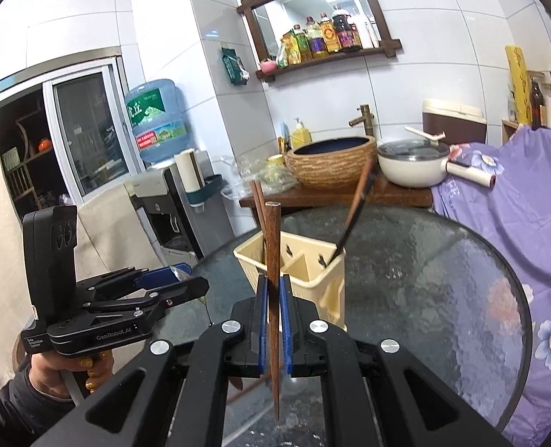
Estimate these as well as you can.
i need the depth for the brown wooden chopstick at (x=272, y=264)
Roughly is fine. 12 cm
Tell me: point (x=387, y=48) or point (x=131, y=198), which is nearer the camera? point (x=387, y=48)
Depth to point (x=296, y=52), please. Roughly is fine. 90 cm
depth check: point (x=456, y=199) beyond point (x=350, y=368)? yes
